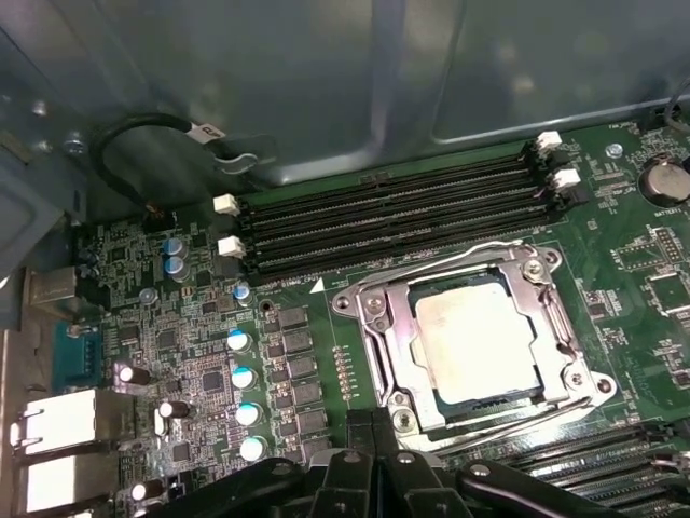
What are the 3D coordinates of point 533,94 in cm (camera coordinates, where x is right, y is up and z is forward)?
(8.3, 7.3, 18.4)

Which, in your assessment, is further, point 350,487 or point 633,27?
point 633,27

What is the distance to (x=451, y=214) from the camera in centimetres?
19.4

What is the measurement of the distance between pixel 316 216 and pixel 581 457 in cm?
14.2

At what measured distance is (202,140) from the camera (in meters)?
0.17

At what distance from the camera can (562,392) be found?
0.534 ft

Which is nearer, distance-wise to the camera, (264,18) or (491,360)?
(264,18)

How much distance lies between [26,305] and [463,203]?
0.18m

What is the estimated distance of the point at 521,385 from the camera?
163mm

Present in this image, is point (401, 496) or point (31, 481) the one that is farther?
point (31, 481)

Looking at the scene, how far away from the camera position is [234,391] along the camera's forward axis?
0.558ft

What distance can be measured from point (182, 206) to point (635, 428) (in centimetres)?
21.1

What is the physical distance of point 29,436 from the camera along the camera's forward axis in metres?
0.14

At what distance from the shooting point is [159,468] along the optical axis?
0.527ft

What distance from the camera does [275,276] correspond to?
0.18 meters

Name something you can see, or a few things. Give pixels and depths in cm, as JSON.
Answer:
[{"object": "cpu cover", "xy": [381, 323], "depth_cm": 17.6}]

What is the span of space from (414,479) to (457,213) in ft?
0.41

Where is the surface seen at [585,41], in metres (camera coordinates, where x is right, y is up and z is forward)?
(0.093, 0.085, 0.161)
